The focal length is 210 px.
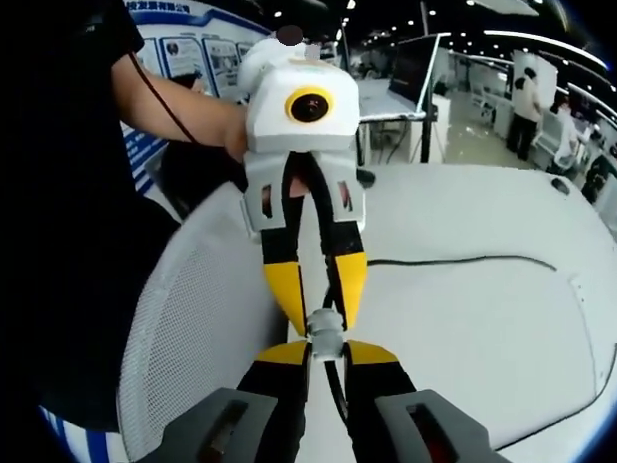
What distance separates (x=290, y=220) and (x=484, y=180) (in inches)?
23.35

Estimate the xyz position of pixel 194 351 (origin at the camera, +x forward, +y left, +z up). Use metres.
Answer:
(0.199, 0.140, -0.142)

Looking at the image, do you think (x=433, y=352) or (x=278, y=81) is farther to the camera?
(x=433, y=352)

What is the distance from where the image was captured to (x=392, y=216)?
1.292 ft

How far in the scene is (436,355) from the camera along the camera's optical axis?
0.653 ft

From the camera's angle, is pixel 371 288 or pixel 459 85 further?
pixel 459 85

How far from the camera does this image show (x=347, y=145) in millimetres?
147

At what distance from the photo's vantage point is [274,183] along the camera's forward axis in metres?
0.141

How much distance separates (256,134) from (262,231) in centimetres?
6.3

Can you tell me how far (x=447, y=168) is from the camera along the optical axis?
0.490 meters

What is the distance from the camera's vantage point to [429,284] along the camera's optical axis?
276 mm

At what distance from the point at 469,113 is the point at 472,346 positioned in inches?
200.74

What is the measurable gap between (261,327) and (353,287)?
21.4 cm

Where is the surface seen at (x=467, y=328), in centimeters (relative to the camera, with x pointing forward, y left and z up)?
(20.9, -21.9, -13.3)

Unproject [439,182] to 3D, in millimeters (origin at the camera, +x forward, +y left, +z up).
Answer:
(449, -325, 127)

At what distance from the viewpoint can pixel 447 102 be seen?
126.9 cm

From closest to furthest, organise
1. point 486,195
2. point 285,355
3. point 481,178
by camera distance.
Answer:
point 285,355
point 486,195
point 481,178

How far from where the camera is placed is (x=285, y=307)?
115 mm

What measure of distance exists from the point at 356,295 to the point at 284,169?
9.8cm

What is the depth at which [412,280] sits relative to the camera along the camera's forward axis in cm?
28.8

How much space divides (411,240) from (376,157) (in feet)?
6.443

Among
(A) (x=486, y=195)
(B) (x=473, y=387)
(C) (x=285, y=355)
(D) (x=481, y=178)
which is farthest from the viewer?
(D) (x=481, y=178)
